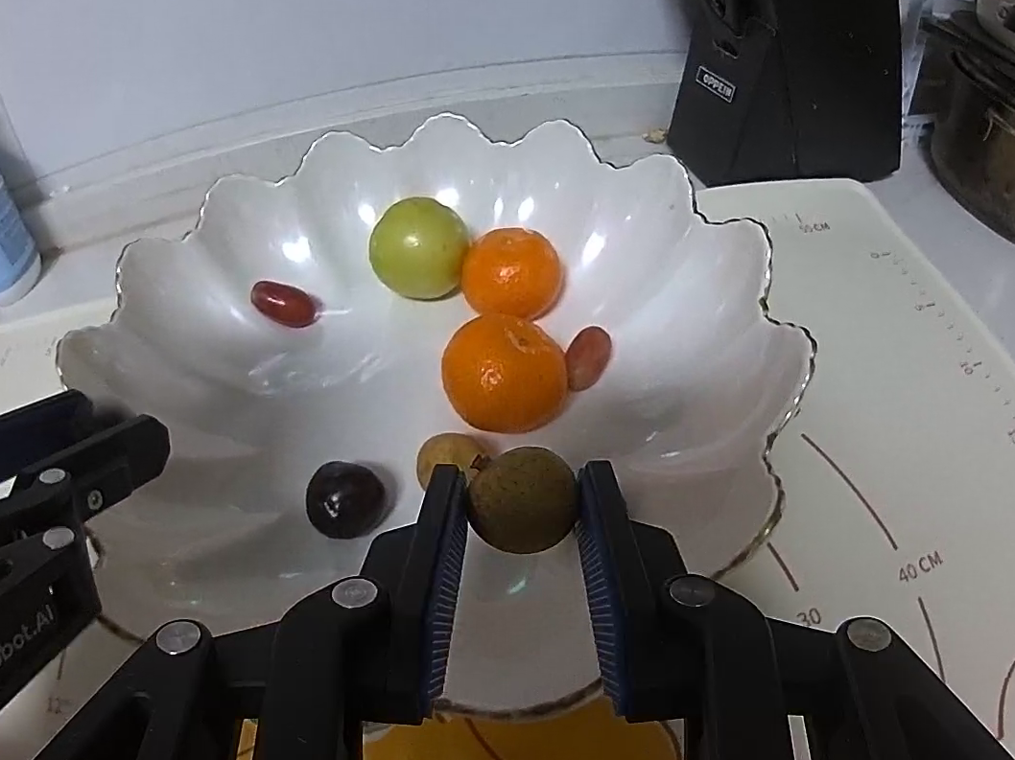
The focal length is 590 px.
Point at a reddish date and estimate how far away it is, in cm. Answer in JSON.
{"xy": [284, 303], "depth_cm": 27.0}
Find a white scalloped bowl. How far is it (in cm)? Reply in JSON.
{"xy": [258, 403], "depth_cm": 24.9}
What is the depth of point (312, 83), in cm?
36.8
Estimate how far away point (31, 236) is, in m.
0.34
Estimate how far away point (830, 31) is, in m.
0.29
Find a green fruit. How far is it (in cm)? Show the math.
Pixel: (417, 242)
Edges: (404, 296), (431, 198)
Size in the image = √((431 − 404)² + (296 − 198)²) = 102 px
True size ≈ 4.8 cm
Depth = focal length × true size ÷ size in the image = 590 × 4.8 ÷ 102 = 27.8 cm
